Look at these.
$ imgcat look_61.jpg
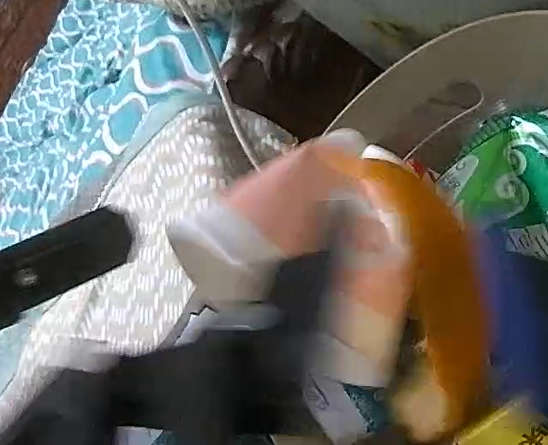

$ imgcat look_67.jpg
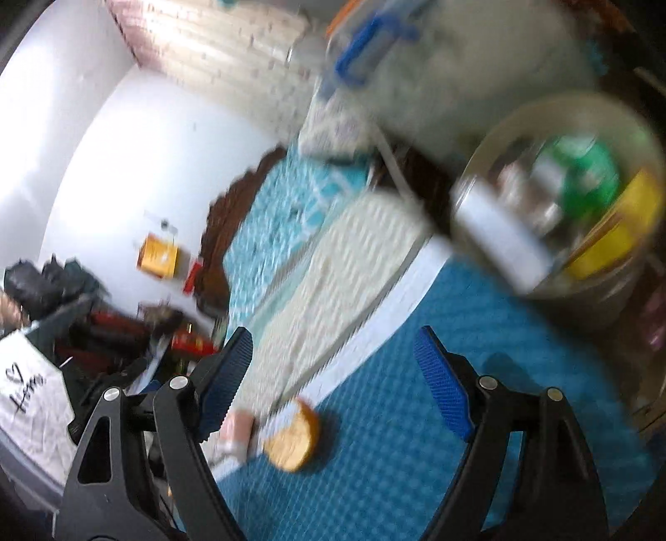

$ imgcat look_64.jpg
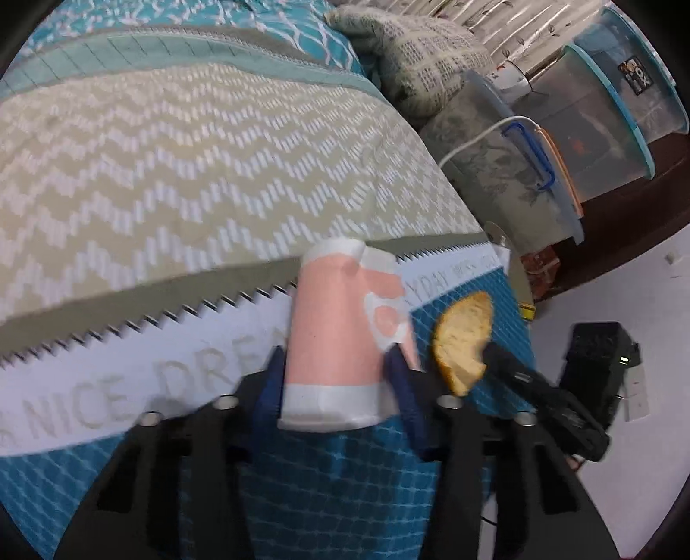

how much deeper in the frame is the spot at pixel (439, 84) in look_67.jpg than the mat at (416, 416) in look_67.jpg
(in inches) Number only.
4.2
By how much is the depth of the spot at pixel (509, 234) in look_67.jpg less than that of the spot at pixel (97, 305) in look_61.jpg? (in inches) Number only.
11.3
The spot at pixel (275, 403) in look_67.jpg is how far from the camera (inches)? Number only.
13.2
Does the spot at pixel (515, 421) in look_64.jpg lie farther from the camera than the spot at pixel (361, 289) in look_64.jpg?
nope
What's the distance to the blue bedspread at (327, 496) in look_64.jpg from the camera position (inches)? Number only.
4.2
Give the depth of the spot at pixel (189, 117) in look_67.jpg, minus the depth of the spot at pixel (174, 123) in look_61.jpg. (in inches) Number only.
56.7
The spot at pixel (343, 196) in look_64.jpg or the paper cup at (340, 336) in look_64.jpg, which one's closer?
paper cup at (340, 336) in look_64.jpg
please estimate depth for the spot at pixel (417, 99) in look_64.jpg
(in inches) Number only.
18.4
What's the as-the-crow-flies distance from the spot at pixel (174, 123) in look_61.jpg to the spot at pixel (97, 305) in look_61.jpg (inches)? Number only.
7.4
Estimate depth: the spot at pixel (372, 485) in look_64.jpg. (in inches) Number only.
4.8
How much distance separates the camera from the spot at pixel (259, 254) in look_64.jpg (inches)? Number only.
5.6
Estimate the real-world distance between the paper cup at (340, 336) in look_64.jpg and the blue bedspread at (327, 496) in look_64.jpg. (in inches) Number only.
3.4
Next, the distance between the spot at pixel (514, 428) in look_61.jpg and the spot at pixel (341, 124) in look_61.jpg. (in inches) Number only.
7.6
